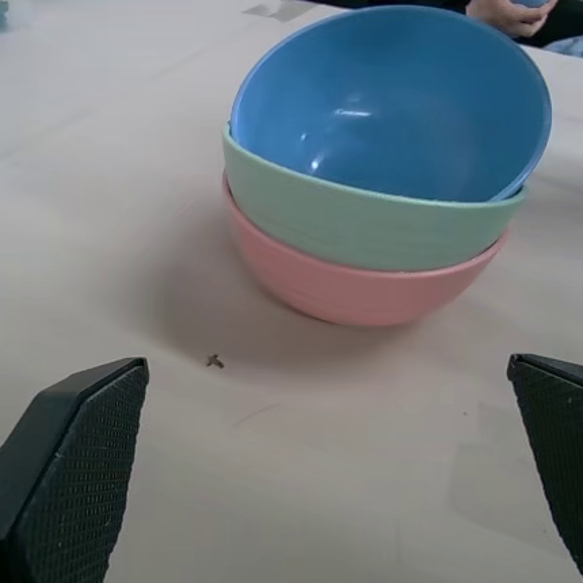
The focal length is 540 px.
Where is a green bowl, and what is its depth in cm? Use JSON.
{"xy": [349, 217], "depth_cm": 18.3}
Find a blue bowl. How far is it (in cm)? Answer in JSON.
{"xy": [396, 102], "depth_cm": 27.3}
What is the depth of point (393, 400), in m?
0.228
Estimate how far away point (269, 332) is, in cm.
25.0
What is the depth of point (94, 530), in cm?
7.4
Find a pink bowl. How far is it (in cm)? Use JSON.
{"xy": [349, 288], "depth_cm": 20.3}
